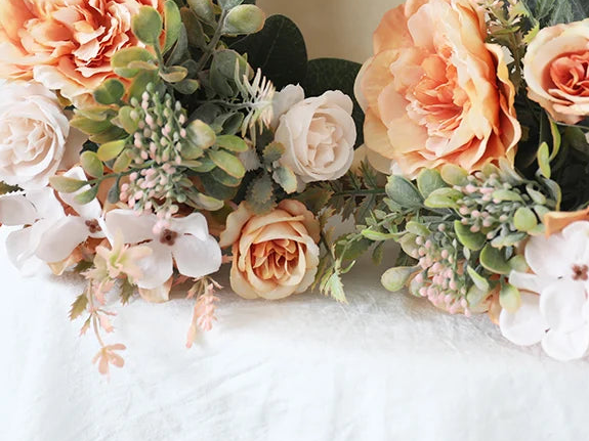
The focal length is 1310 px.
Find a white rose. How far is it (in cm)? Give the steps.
Pixel: (24, 136)
Edge pixels: (16, 184), (31, 83)
Apparent span = √((31 − 16)² + (184 − 83)²) = 102 px
Physical span ≈ 5.4 cm
Distance = focal length × physical span ÷ apparent span = 1310 × 5.4 ÷ 102 = 69.4 cm
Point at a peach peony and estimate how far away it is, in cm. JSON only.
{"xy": [436, 85], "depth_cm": 68.9}
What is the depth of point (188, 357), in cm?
69.1
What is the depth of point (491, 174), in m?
0.665
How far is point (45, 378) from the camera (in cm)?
69.4
